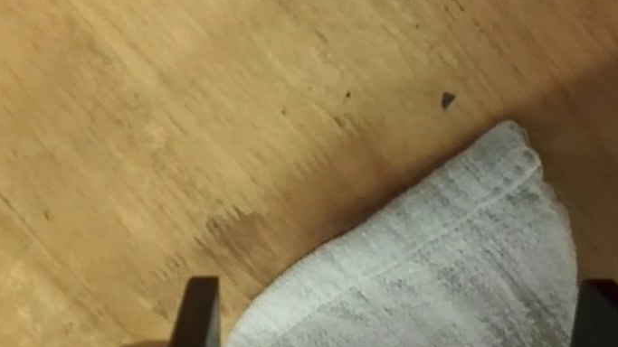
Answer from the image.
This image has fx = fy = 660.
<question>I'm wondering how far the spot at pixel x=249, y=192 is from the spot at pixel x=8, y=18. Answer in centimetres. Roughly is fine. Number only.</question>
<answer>10</answer>
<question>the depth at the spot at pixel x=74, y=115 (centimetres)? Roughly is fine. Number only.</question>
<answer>22</answer>
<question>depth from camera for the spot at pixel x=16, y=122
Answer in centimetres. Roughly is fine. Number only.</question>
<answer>23</answer>
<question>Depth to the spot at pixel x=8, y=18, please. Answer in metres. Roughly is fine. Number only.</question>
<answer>0.21</answer>
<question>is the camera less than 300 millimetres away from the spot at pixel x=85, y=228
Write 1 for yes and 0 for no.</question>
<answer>1</answer>
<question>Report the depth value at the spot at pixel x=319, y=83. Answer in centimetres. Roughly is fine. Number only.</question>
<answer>20</answer>
